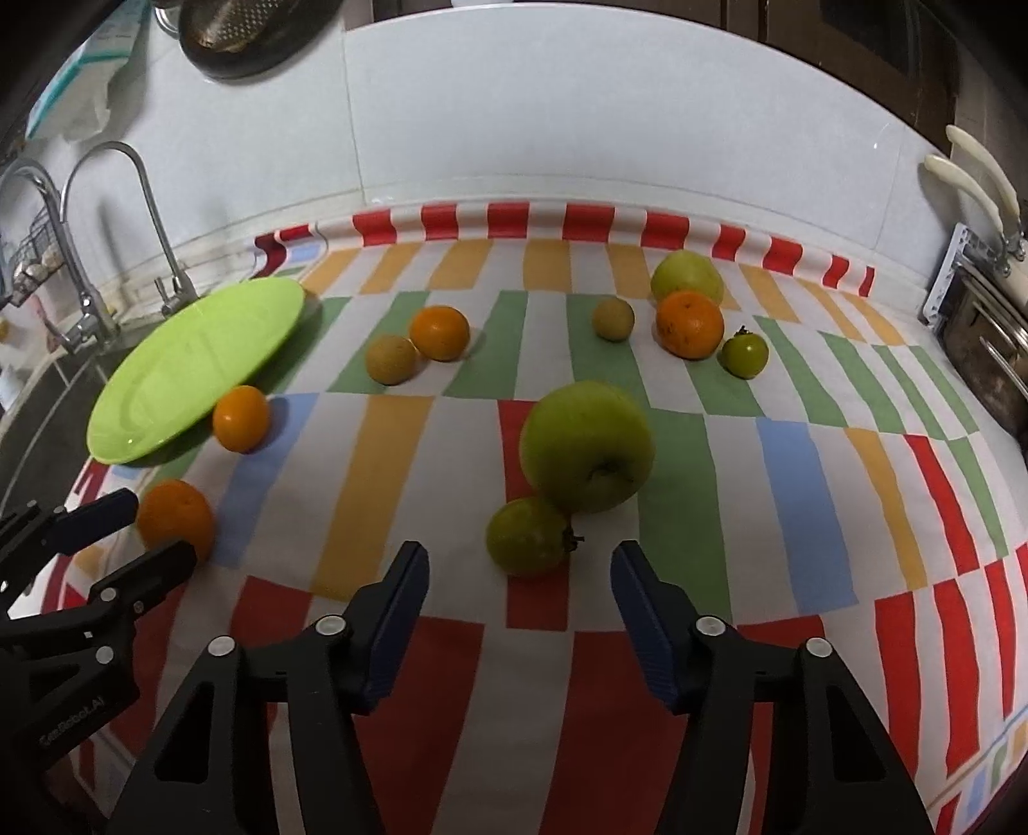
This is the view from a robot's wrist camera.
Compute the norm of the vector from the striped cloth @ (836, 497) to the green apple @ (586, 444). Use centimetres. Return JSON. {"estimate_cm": 14.4}
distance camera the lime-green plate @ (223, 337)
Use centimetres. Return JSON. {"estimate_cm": 24.9}
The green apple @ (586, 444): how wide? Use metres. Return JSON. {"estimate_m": 0.046}
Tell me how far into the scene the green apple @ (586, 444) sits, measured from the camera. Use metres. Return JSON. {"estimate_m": 0.126}
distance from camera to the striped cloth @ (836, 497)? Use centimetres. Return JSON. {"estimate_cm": 15.2}
